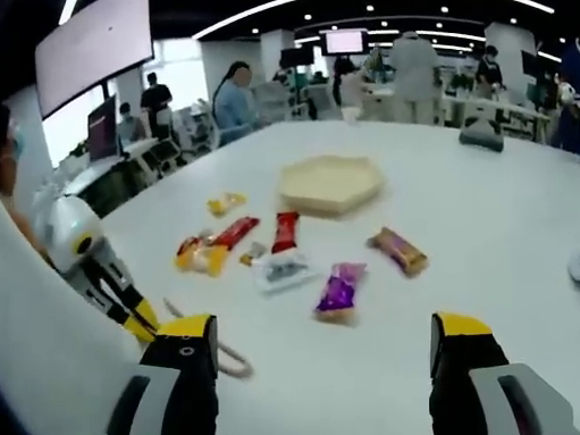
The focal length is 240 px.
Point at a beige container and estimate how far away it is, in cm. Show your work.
Location: (326, 184)
Opposite edges: (279, 186), (381, 186)
Apparent span = 381 - 279 = 102 px
Physical span: about 19.9 cm
Depth = focal length * physical span / apparent span = 240 * 19.9 / 102 = 46.8 cm
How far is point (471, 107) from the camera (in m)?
2.162
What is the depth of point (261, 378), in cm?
17.1
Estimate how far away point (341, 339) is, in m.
0.207
